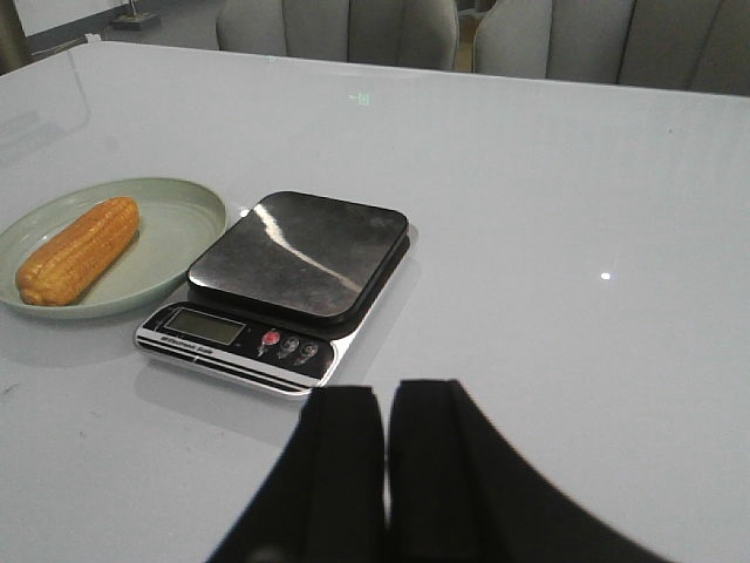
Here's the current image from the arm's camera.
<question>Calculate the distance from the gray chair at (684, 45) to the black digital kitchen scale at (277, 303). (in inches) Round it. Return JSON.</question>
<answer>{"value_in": 38}</answer>
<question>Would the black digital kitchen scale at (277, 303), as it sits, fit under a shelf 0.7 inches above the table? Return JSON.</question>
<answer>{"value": false}</answer>
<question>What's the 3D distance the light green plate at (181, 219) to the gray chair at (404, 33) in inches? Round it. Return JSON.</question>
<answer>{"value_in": 31}</answer>
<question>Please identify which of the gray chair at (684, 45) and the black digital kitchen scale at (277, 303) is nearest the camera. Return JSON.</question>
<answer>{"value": "black digital kitchen scale"}</answer>
